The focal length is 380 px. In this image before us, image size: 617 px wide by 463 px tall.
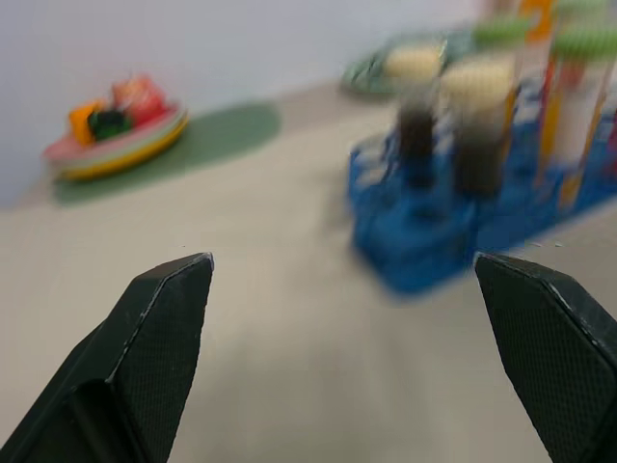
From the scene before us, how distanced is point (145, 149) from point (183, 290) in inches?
18.22

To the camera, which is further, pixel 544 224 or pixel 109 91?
pixel 109 91

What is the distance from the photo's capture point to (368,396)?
176 mm

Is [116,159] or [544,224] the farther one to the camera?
[116,159]

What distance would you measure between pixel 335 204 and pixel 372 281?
0.099m

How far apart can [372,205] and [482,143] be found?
0.241 ft

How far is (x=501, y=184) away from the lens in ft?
0.762

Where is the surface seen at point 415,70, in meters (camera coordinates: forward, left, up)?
(0.226, -0.063, 0.096)

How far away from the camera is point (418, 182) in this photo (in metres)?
0.254

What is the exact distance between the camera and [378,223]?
228 mm

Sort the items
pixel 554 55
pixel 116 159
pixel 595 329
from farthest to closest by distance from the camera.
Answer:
pixel 116 159 > pixel 554 55 > pixel 595 329

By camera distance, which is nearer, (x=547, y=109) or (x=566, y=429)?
(x=566, y=429)

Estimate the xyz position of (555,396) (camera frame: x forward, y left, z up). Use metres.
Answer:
(0.070, -0.046, -0.030)

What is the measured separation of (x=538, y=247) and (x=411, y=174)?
9.4cm

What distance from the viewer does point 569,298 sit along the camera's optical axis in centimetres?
6.9

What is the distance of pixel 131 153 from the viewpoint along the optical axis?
480mm

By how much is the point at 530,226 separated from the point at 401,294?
3.66 inches

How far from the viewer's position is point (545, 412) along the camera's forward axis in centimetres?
7.3

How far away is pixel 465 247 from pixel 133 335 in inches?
7.92

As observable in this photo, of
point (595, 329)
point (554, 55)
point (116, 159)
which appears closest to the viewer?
point (595, 329)

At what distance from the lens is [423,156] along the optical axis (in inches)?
10.36

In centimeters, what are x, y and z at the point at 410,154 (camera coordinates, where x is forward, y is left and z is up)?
(26.1, -7.0, 5.3)

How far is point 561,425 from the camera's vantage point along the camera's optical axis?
69mm
